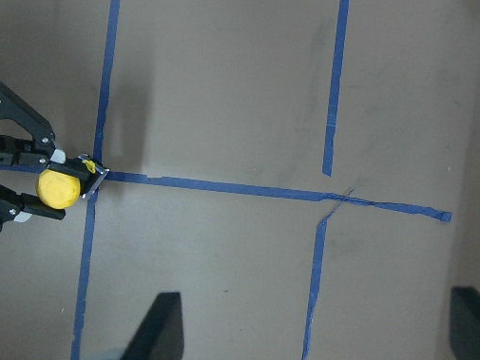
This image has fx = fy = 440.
Operator: What is the fingertip distance to the yellow cap at pixel (57, 189)? Reply in plain English.
Robot: The straight-line distance between the gripper tips and the yellow cap at pixel (57, 189) is 0.304 meters.
